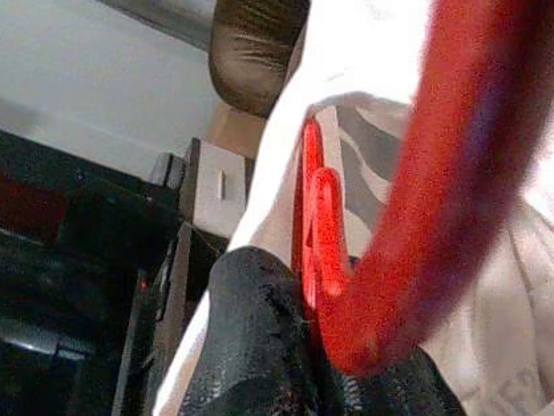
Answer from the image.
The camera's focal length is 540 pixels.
Q: What's the length of the vector from the spot at x=182, y=404 to the spot at x=206, y=359 in meters?
A: ~0.006 metres.
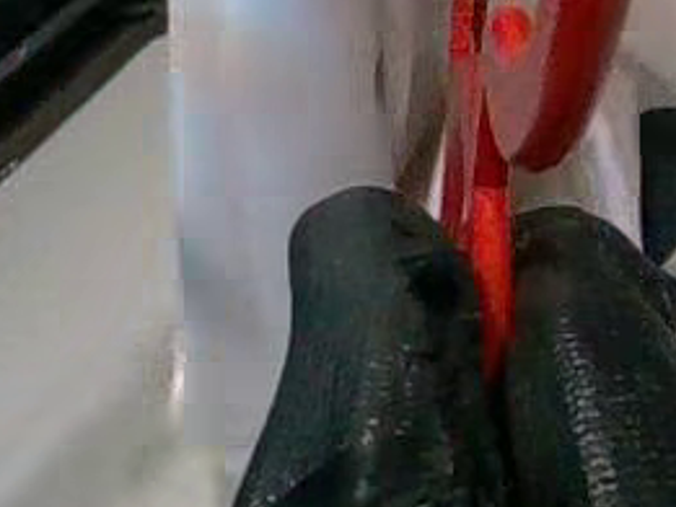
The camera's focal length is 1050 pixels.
Q: What's the length of the vector from the spot at x=431, y=296 to the spot at x=622, y=368 in meters?
A: ~0.014 metres.
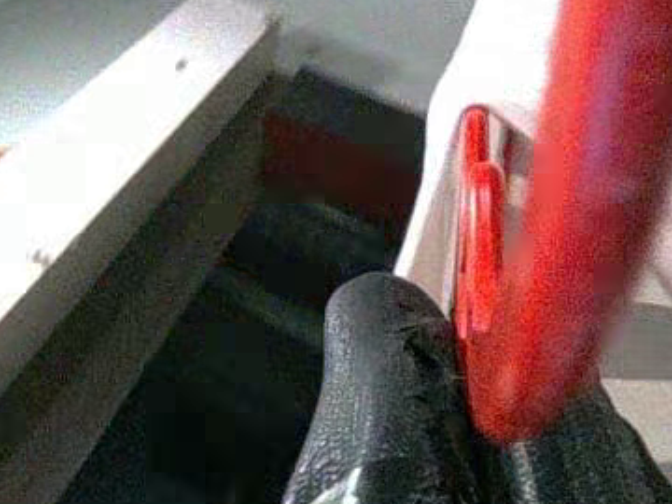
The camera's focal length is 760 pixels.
Q: What's the length of the vector from the spot at x=350, y=361 to the spot at x=583, y=422 in meters?
A: ~0.022 metres.
